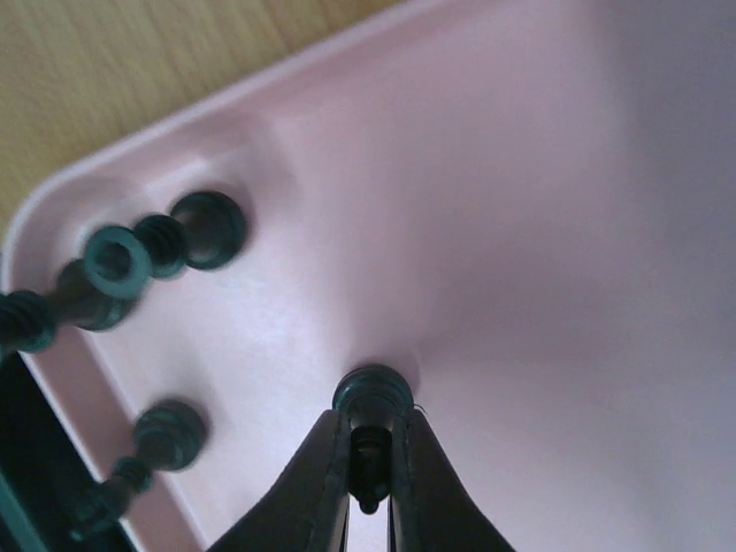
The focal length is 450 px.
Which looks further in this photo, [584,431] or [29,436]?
[29,436]

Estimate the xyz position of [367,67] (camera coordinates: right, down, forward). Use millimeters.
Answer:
(0, -43, 93)

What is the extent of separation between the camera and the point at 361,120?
0.323ft

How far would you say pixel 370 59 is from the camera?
9.1 cm

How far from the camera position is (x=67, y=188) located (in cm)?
9.9

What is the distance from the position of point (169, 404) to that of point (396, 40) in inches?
4.14

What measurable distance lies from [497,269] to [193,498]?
4.20 inches

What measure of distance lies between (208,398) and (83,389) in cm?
3.2

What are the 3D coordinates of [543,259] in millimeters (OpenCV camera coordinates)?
(40, -4, 102)

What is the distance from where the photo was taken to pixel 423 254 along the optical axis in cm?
10.5

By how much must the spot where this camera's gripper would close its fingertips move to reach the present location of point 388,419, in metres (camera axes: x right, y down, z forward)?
(0.003, -0.003, 0.002)

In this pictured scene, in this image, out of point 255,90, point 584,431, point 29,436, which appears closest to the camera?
point 255,90

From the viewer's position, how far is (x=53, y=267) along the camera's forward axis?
111mm

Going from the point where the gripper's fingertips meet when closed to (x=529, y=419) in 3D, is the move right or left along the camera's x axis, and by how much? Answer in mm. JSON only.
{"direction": "right", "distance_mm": 39}

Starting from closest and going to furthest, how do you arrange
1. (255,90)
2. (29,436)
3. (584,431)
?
1. (255,90)
2. (584,431)
3. (29,436)

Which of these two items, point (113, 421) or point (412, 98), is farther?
point (113, 421)

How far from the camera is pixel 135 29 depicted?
0.102m

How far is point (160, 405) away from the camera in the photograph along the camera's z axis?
0.396 feet

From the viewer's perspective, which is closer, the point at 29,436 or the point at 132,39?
the point at 132,39

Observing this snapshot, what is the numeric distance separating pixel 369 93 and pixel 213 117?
0.110 ft

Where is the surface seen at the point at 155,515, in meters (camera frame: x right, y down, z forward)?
(-0.059, 0.067, 0.124)

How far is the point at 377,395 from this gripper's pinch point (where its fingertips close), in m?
0.010

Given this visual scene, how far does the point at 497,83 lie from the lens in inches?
3.69

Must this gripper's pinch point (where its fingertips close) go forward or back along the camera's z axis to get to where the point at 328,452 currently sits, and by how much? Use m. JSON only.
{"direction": "back", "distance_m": 0.024}

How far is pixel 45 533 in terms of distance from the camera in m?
0.149

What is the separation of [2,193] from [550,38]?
13.6 cm

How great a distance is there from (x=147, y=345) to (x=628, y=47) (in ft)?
0.430
